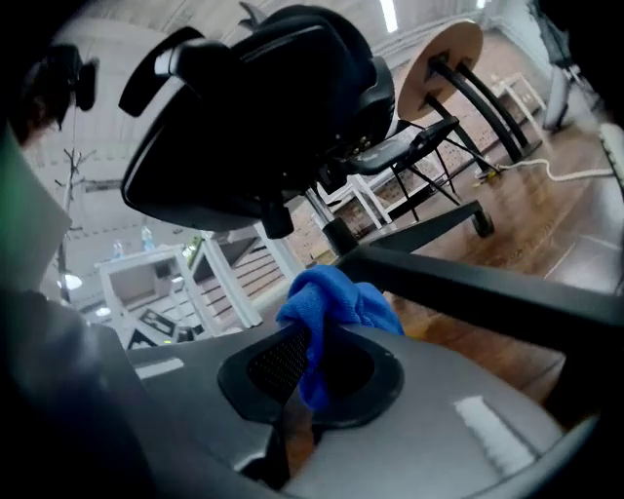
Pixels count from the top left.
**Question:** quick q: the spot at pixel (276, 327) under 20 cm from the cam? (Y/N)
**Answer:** Y

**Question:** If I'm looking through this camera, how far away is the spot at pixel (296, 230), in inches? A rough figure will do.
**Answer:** 128 in

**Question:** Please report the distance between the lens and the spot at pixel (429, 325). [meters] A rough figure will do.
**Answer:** 0.19 m

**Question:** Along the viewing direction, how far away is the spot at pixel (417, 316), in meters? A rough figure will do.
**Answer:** 0.22 m

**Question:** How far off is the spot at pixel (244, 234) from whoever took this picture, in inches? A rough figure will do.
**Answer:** 41 in

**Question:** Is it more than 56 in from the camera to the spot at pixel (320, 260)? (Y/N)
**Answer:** Y

